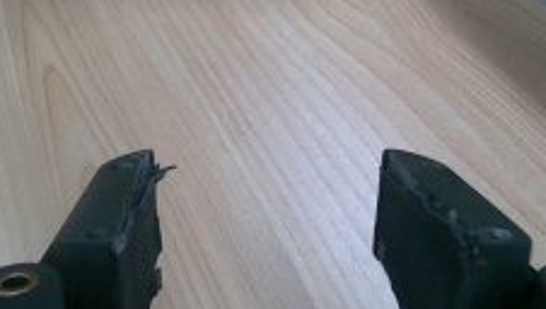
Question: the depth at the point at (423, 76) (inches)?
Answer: Around 8.1 in

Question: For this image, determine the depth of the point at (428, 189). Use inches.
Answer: Around 3.5 in

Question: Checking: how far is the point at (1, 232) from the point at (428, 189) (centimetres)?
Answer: Around 16.2 cm

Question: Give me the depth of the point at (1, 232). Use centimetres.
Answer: Around 18.7 cm

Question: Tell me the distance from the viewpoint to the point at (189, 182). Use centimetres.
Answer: Around 19.0 cm

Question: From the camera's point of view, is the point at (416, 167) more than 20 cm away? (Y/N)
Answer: N

